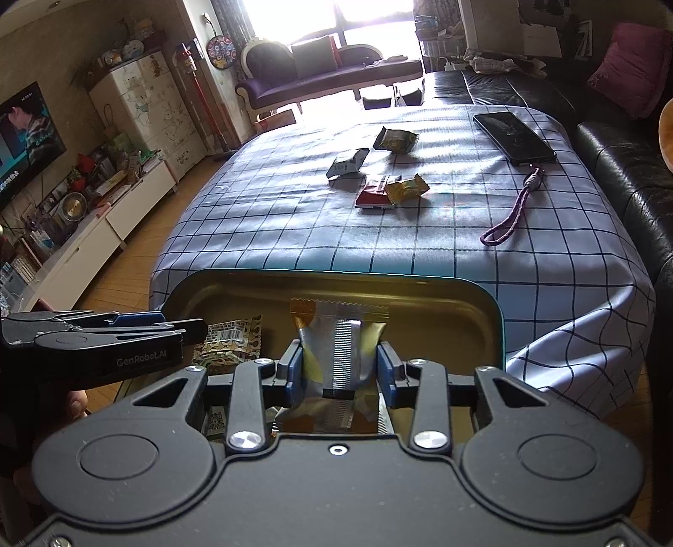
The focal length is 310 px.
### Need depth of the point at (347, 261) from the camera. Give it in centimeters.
32.0

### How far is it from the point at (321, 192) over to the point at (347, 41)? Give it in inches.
118.9

